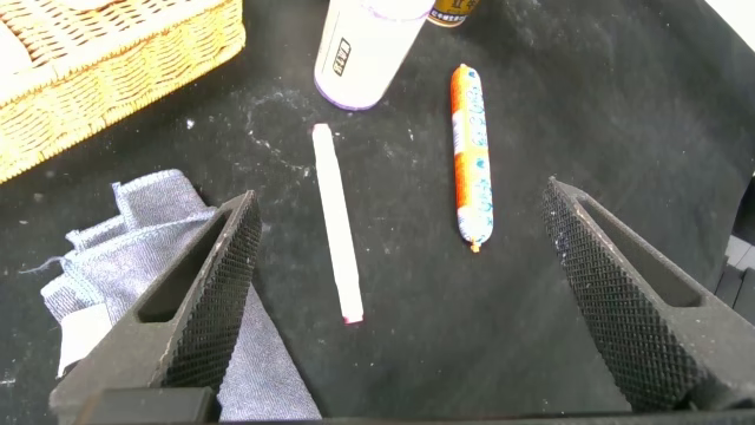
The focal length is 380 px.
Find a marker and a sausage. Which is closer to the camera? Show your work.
Marker: pixel (334, 224), depth: about 28.1 cm
Sausage: pixel (471, 154), depth: about 31.8 cm
Comparison: 28.1 < 31.8
Answer: marker
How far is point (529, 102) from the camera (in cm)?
39.4
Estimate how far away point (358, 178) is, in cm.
30.7
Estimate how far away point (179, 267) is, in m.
0.09
